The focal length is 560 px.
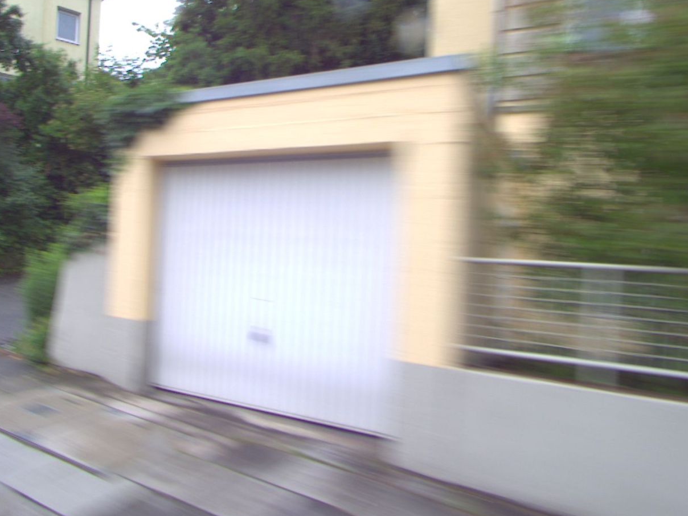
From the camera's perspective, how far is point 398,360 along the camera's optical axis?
4.13 metres

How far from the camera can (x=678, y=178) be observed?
369cm

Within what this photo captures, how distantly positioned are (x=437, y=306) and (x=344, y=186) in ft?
3.79

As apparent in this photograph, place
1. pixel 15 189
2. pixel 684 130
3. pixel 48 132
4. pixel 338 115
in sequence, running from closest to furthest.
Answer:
pixel 684 130 → pixel 338 115 → pixel 15 189 → pixel 48 132

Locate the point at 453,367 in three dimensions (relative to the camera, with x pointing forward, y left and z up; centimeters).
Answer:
(374, -69, -68)

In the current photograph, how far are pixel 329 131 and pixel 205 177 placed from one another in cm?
136

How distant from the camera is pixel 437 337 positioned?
12.5 ft

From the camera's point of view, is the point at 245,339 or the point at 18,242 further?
the point at 18,242

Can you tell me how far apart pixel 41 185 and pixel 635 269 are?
1280 cm

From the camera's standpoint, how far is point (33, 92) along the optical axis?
50.1 ft

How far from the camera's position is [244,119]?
4451 millimetres

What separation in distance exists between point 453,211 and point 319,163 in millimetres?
1171

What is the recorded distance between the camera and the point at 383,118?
157 inches

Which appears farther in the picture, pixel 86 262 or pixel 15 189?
pixel 15 189

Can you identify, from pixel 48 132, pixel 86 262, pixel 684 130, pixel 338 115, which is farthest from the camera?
pixel 48 132

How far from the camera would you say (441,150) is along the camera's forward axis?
385 cm

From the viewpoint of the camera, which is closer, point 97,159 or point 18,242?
point 18,242

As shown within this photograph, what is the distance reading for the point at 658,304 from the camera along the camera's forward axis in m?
4.28

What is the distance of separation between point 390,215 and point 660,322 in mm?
1771

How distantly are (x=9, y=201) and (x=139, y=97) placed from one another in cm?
836

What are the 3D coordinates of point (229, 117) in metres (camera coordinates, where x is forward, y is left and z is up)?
(4.51, 0.94, 1.10)

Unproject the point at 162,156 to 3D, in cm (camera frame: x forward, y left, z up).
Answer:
(479, 161, 86)

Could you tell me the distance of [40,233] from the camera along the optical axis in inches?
535
